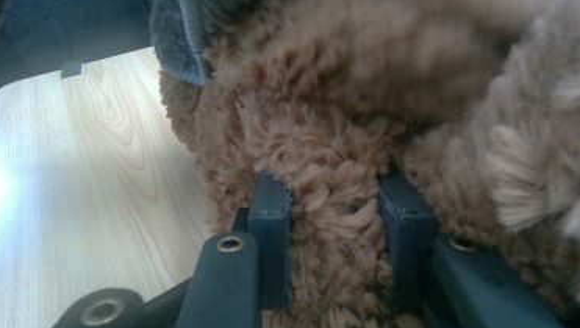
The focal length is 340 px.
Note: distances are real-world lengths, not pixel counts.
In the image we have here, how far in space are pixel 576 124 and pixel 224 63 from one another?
78 millimetres

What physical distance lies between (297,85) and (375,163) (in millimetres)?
28

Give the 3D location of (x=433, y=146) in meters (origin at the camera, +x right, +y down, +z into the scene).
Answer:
(0.036, -0.004, 0.084)

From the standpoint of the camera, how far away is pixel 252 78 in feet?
0.290

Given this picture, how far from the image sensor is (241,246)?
68 mm

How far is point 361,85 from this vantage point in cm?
8.3

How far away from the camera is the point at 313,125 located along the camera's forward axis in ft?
0.288

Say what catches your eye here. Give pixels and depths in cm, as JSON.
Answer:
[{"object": "brown plush toy", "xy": [404, 83], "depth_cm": 9.1}]

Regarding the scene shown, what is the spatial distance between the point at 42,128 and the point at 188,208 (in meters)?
0.193

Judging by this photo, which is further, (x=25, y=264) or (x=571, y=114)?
(x=25, y=264)

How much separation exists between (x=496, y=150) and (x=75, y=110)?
1.219ft

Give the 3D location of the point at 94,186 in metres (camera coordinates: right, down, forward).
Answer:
(-0.139, 0.016, 0.243)

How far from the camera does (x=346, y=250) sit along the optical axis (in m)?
0.079

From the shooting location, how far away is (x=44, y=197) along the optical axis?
0.781 ft

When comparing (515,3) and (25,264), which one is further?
(25,264)

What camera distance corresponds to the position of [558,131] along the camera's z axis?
5.5cm

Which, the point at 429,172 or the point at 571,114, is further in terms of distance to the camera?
the point at 429,172

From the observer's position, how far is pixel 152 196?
231mm
